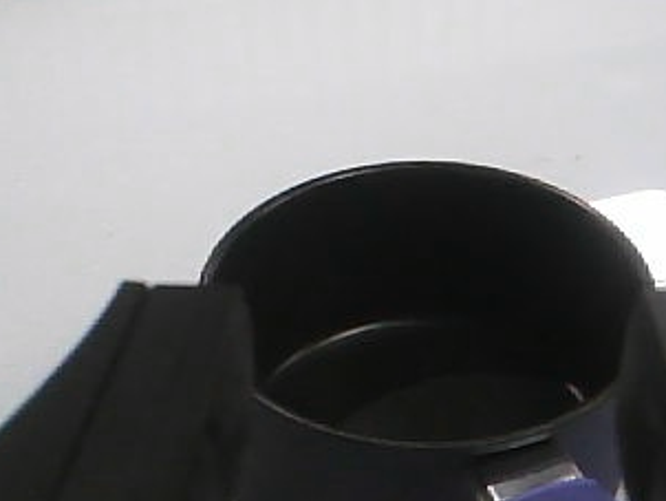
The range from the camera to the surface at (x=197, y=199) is 62 centimeters.
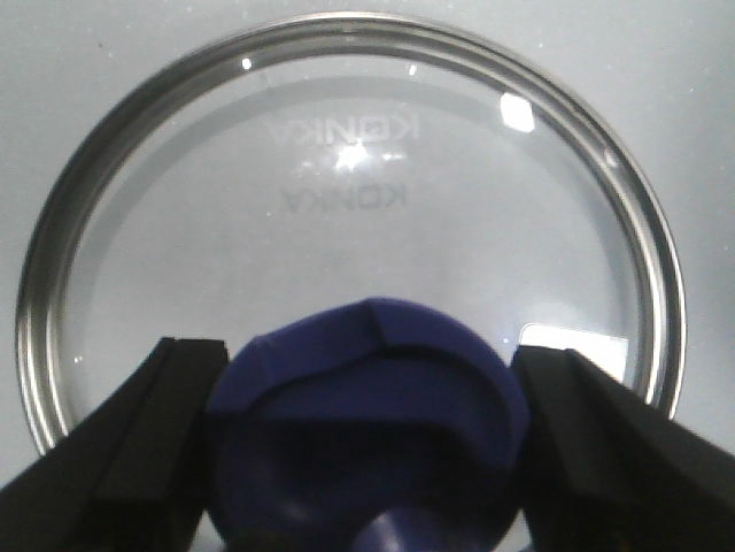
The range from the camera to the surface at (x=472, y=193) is 16 centimeters.
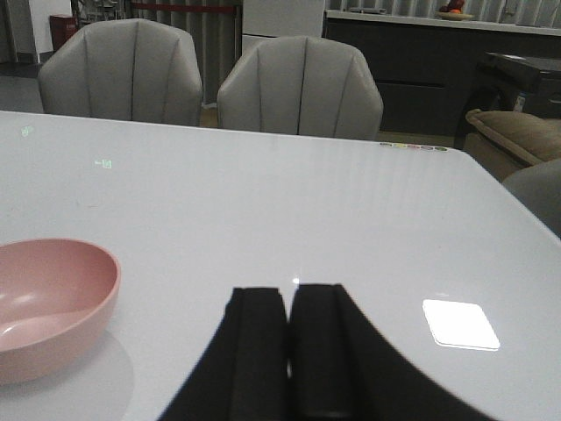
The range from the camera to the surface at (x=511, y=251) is 54 centimeters.
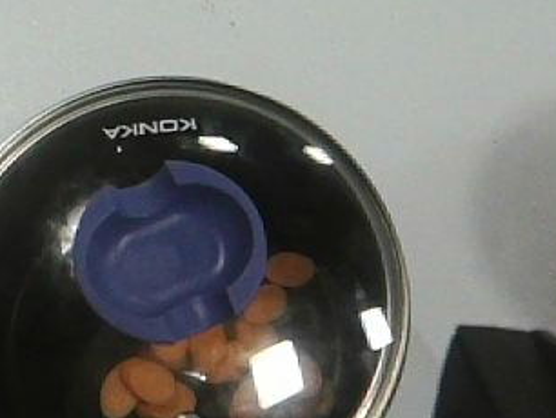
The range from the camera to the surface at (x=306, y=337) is 32 centimeters.
